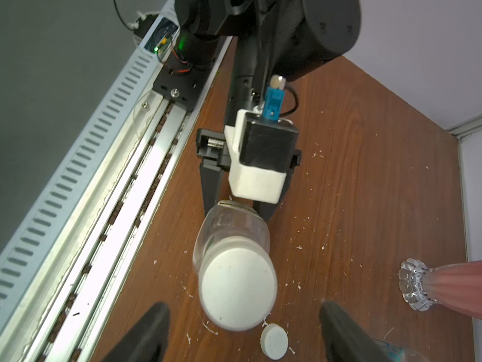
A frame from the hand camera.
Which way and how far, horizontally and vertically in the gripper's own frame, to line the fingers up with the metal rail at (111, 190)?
17.4 cm to the left / 5.9 cm down
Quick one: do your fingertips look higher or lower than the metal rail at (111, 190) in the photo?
lower
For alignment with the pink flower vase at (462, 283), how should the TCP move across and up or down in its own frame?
35.1 cm to the right / 19.7 cm down
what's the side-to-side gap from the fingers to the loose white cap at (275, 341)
5.6 cm to the right
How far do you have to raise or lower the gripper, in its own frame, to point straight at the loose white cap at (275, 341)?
25.6 cm down
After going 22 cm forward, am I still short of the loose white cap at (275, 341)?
no
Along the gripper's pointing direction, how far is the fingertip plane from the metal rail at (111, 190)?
21.3 cm
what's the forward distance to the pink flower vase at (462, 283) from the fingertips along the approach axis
19.3 cm
